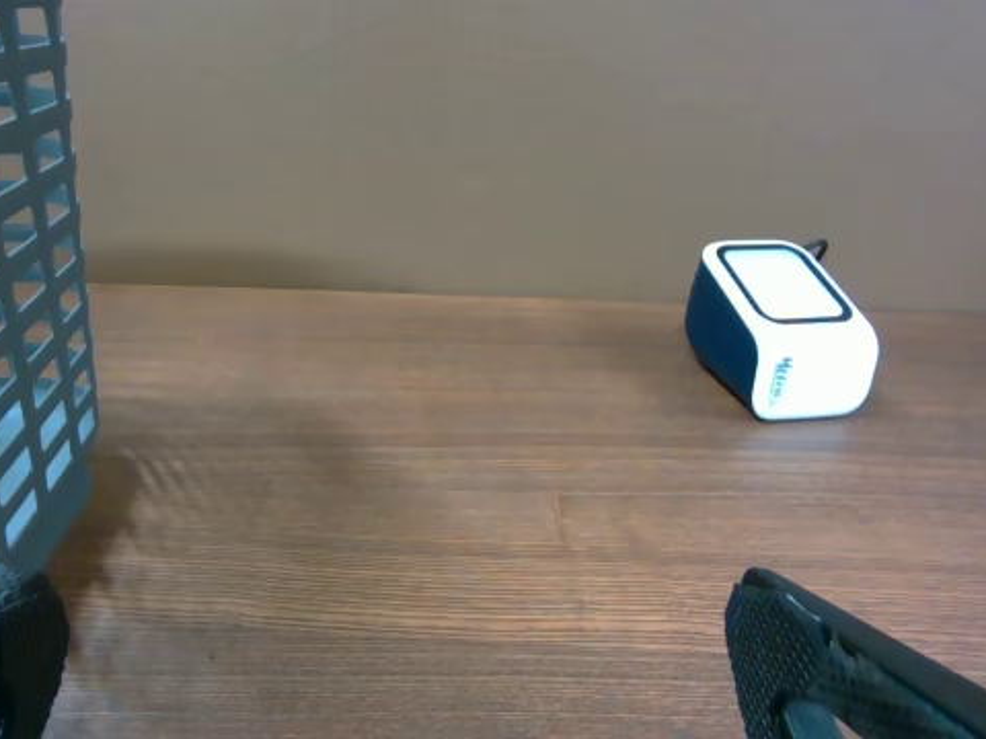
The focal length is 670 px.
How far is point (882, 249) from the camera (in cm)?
59.2
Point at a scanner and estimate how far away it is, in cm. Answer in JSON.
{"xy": [783, 327], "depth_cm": 43.6}
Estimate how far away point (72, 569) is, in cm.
32.2
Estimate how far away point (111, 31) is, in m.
0.53
